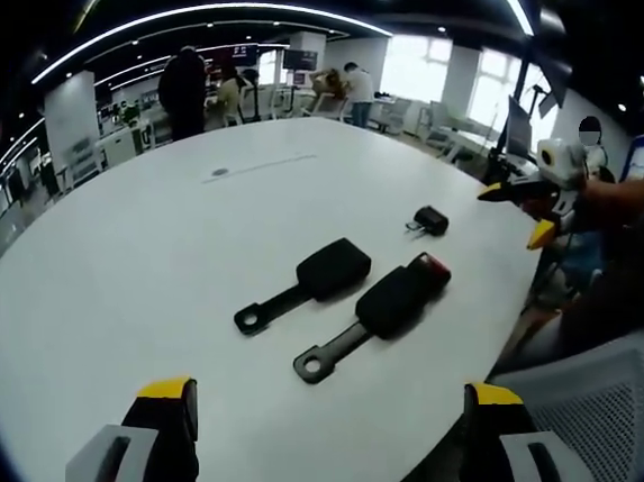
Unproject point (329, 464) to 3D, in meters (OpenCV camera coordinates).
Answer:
(0.005, 0.168, 0.121)

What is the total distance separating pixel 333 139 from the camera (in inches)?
28.74

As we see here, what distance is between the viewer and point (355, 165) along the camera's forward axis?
1.827 ft

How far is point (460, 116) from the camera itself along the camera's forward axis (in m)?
3.14

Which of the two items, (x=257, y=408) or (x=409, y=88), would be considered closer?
(x=257, y=408)

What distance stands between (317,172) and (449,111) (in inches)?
160.16

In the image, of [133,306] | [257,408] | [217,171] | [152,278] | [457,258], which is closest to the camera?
[257,408]

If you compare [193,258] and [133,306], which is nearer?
[133,306]

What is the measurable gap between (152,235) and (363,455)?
399 millimetres

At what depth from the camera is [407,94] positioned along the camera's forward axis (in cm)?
366.7

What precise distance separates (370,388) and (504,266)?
321mm

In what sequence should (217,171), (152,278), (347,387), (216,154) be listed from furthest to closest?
(216,154) > (217,171) > (152,278) > (347,387)

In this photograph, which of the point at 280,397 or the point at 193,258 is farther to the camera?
the point at 193,258

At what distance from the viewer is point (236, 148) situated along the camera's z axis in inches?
24.27

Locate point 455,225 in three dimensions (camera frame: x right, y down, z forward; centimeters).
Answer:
(25.0, -3.6, 39.8)

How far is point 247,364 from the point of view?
0.18 metres

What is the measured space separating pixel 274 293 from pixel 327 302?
58mm

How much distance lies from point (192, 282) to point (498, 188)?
1.484ft

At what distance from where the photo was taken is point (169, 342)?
0.617 ft

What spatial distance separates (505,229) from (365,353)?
1.484 ft

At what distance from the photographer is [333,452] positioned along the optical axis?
5.11 inches

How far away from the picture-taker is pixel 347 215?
0.38 metres

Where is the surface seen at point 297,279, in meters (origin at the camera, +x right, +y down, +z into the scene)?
(-0.028, 0.043, 0.268)
